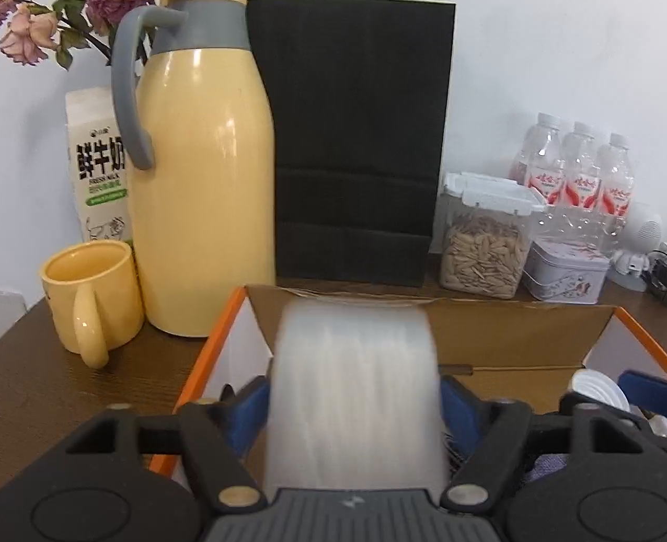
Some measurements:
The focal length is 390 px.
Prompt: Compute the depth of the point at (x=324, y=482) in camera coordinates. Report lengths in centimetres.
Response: approximately 10.4 cm

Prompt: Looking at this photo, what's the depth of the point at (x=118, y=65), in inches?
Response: approximately 8.3 in

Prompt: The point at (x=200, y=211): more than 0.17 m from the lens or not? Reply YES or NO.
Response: YES

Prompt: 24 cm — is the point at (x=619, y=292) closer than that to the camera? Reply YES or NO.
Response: NO

